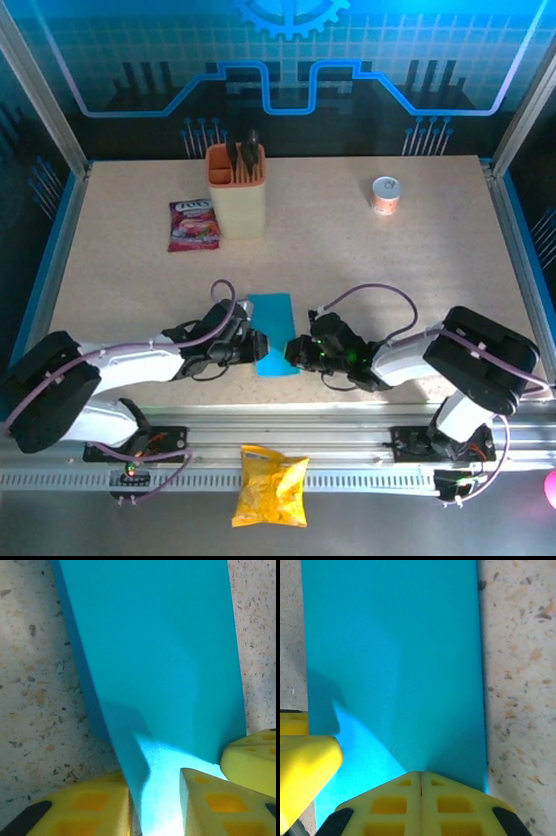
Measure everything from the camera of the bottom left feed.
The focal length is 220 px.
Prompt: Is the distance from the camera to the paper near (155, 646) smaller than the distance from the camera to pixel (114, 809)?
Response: Nope

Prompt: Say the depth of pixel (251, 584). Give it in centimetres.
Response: ~13.7 cm

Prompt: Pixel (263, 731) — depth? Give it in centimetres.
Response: ~13.4 cm

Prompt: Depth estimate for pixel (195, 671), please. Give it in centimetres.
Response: ~11.1 cm

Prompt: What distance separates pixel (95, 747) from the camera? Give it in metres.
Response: ~0.097 m

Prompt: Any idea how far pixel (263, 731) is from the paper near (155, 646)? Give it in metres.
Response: ~0.091 m

